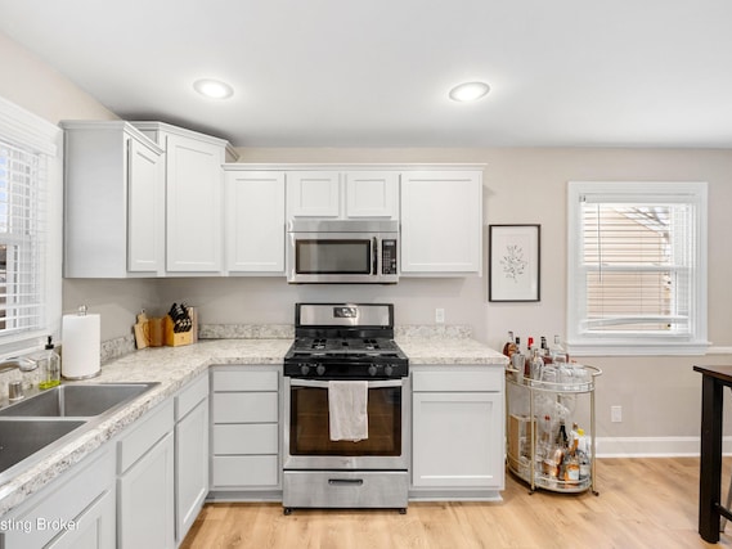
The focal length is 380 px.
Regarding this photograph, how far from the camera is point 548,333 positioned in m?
3.09

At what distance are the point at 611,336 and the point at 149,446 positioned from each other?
3.26 m

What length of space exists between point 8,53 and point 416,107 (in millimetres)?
1994

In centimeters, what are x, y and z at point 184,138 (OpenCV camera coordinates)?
(-119, -89, 244)

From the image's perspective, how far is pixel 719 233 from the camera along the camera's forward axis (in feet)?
10.4

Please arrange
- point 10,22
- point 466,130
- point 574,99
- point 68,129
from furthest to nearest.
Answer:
point 466,130 → point 574,99 → point 68,129 → point 10,22

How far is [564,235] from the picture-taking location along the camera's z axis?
3.11m

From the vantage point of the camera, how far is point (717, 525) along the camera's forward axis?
2.13m

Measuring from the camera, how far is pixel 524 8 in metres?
1.47

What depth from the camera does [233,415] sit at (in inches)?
90.1

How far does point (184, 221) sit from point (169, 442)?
1.36 metres

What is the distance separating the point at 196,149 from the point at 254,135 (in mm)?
436

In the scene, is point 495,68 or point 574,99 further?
point 574,99

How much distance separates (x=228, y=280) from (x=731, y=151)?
414 cm

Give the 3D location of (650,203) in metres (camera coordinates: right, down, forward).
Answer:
(2.26, -0.56, 3.16)

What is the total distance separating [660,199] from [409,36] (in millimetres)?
2670

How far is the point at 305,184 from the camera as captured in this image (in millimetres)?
2711

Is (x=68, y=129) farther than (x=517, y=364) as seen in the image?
No

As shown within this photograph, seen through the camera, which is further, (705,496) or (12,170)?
(705,496)

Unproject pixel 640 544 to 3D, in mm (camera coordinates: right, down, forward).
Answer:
(1461, 1447, 2111)

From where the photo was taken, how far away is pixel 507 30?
160 cm

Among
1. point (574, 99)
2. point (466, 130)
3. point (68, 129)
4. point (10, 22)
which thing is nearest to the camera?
point (10, 22)

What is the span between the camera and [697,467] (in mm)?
2956
